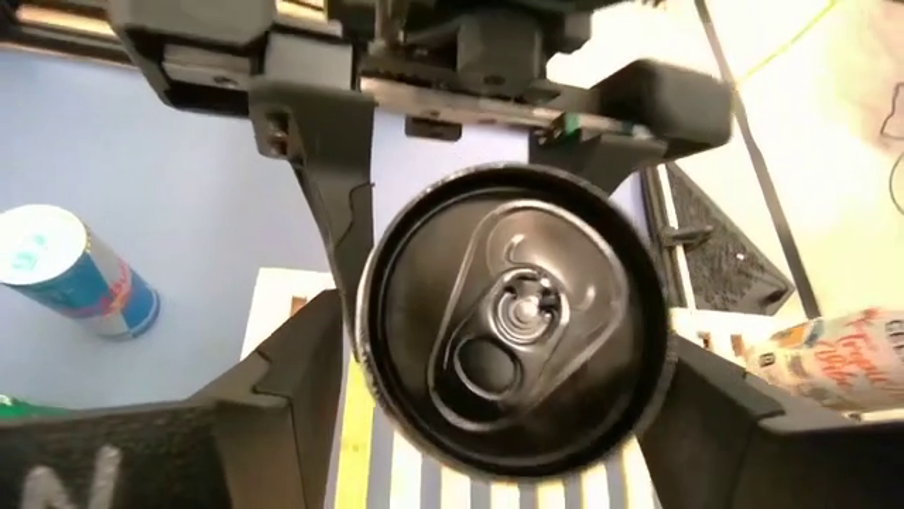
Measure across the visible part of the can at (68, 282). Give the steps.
Real size ≈ 5.3 cm
Opposite edges: (54, 310), (94, 235)
Apparent size = √((94 - 54)² + (310 - 235)²) = 85 px
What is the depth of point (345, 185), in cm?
12.8
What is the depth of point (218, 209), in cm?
43.8
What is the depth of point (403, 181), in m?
0.487
